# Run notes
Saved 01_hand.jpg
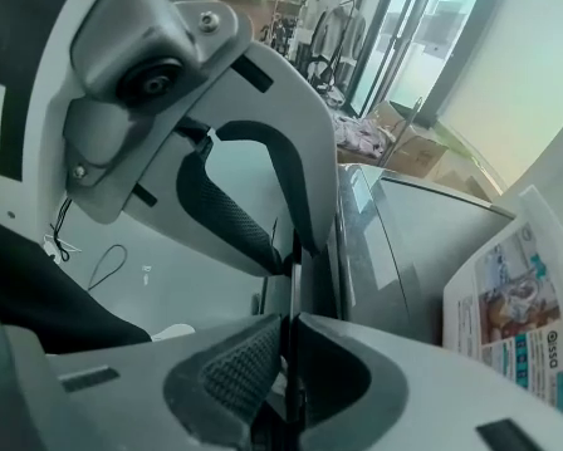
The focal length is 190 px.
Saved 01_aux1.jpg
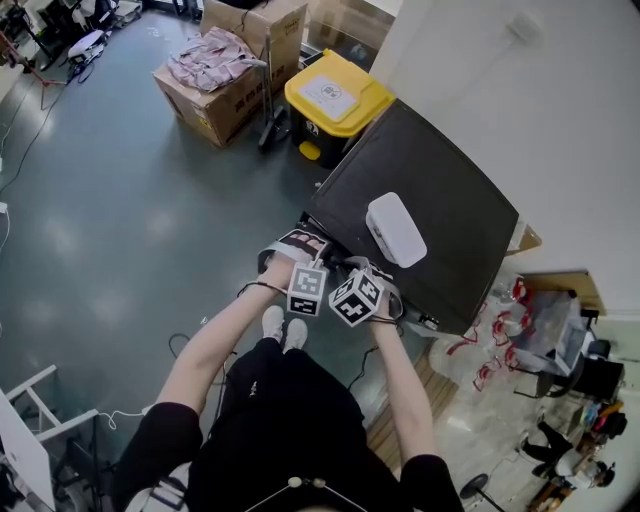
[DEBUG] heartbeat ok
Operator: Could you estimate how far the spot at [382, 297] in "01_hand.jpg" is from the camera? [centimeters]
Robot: 11.3
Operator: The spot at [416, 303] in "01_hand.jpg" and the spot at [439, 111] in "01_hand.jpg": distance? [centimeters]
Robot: 161.6
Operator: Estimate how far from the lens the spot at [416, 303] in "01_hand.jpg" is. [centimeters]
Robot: 11.1
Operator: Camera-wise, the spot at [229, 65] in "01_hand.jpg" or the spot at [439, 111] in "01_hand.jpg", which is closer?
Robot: spot at [229, 65] in "01_hand.jpg"
